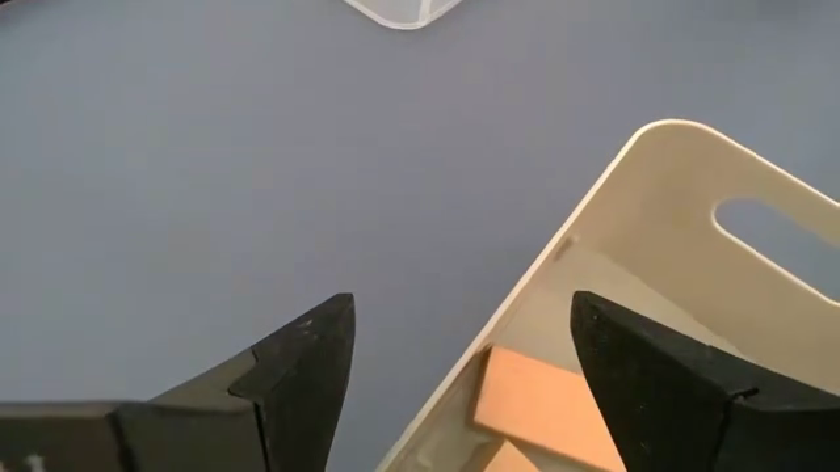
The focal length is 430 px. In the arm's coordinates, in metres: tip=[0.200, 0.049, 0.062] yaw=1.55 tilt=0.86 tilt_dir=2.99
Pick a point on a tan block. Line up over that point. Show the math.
Tan block: pixel (534, 405)
Where the gripper would land: (424, 368)
Offset right in the image ≈ 0.036 m
Offset up in the image ≈ -0.016 m
Image right, in the arm's axes = (cos(yaw), sin(yaw)) = (cos(1.55), sin(1.55)) = (0.021, 1.000)
Image up, in the arm's axes = (-sin(yaw), cos(yaw)) = (-1.000, 0.021)
Move = offset right × image right + offset up × image up = 0.036 × (0.021, 1.000) + (-0.016) × (-1.000, 0.021) = (0.017, 0.036) m
Goal = tip + move = (0.200, 0.049) + (0.017, 0.036) = (0.217, 0.085) m
Distance to move = √(0.017² + 0.036²) = 0.040 m
Already lined up (within 0.02 m)? 0.040 ≥ 0.02, so no
